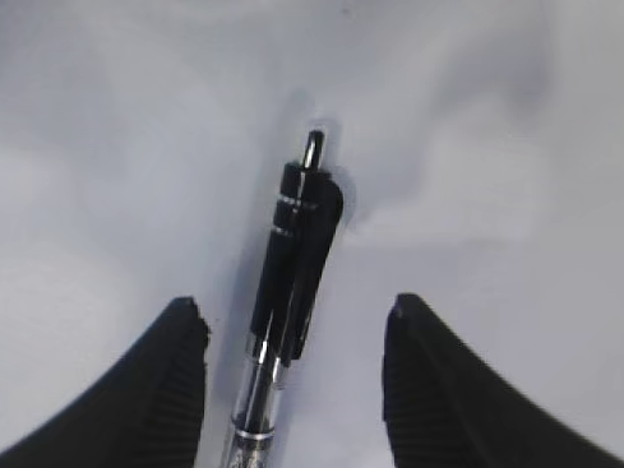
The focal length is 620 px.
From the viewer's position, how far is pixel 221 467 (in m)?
0.170

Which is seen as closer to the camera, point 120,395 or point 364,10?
point 120,395

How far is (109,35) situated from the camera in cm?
14.1

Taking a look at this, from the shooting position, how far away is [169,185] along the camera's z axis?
0.497ft

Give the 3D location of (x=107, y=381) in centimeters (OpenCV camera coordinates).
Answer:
(-2.8, 2.0, 8.8)

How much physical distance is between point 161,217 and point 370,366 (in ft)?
0.224

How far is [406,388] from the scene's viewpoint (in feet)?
0.341

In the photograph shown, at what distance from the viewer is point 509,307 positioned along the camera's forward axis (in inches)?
6.85

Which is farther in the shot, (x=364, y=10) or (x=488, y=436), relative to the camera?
(x=364, y=10)

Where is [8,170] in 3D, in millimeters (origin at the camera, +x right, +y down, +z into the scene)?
(-71, -15, 145)

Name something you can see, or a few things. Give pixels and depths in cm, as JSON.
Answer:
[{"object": "worktop", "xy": [549, 219], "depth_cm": 17.0}, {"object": "pen", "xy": [285, 323], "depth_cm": 15.7}]

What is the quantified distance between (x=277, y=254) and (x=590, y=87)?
0.302 feet

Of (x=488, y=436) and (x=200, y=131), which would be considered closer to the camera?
(x=488, y=436)

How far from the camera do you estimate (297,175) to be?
5.93 inches

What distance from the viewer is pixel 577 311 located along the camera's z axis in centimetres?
17.8

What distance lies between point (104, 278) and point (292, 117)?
0.061m

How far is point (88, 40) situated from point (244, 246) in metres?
0.061

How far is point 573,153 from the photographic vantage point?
0.546ft
